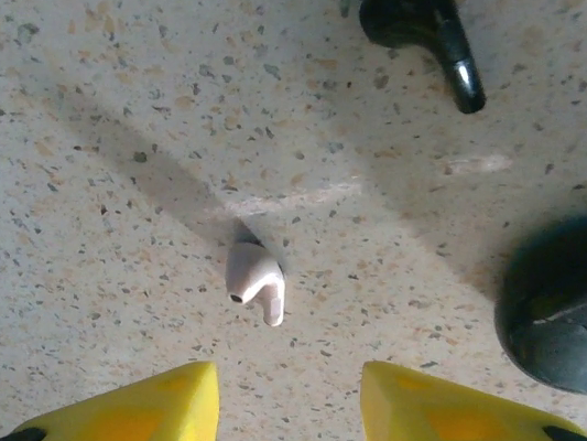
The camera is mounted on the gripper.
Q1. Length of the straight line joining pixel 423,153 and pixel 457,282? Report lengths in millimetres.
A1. approx. 42 mm

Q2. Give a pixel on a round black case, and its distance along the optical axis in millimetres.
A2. 573,303, 97 mm

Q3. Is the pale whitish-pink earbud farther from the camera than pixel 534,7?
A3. yes

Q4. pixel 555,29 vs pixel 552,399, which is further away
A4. pixel 552,399

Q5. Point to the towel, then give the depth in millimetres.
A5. I can't spot any towel.

